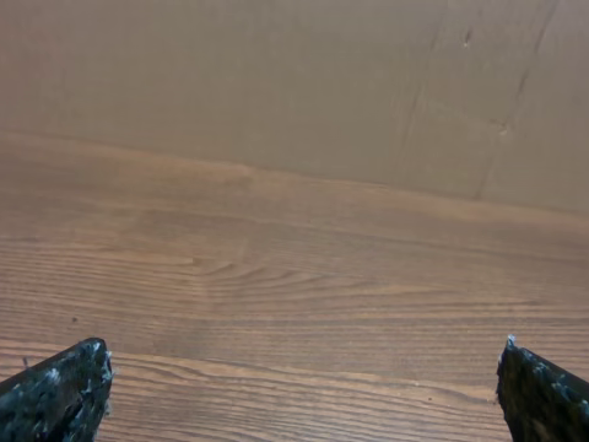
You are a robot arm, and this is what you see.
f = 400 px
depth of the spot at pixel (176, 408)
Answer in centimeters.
26.3 centimeters
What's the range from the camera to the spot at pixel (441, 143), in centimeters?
60.4 centimeters
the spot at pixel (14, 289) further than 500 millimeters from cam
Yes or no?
no
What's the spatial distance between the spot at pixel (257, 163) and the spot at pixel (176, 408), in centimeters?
42.3 centimeters
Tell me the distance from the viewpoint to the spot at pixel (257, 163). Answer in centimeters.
62.9 centimeters
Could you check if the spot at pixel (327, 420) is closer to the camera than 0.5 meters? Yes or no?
yes
